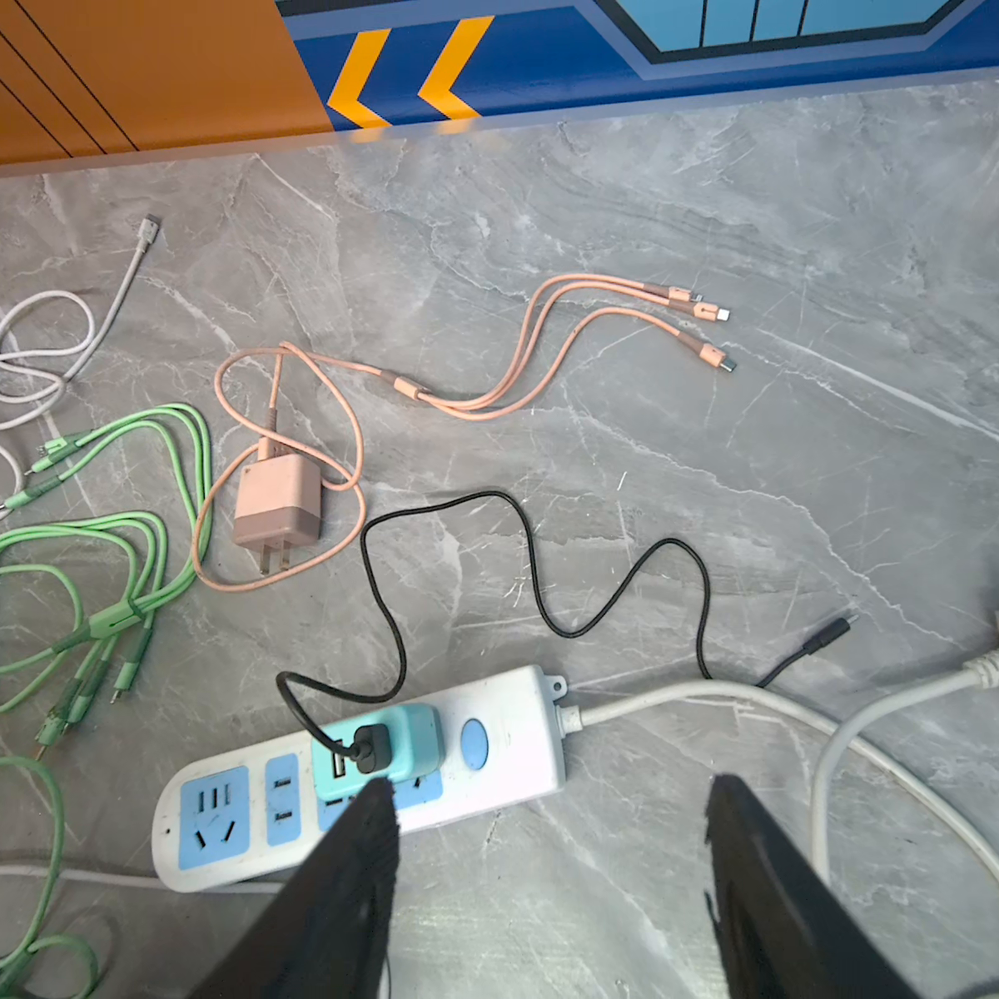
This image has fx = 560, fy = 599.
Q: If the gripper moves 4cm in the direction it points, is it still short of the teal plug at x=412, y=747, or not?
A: Yes.
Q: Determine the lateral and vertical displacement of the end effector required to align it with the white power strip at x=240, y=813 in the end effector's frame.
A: Left: 14.5cm, down: 15.1cm.
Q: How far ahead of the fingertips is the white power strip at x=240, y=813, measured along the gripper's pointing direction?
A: Approx. 10.4cm.
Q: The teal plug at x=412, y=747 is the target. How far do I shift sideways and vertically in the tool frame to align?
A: Left: 5.6cm, down: 9.3cm.
